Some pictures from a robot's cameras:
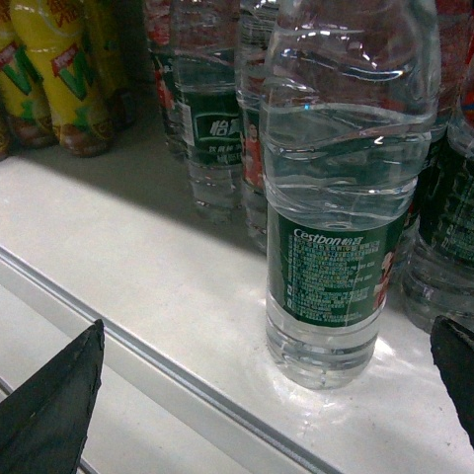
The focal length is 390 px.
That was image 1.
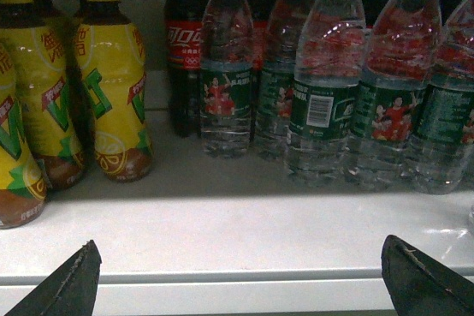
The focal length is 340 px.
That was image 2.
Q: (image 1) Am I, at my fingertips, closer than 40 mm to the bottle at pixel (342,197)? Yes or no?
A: no
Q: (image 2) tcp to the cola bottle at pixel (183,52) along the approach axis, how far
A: Something like 389 mm.
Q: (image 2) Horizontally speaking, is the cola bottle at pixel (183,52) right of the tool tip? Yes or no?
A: no
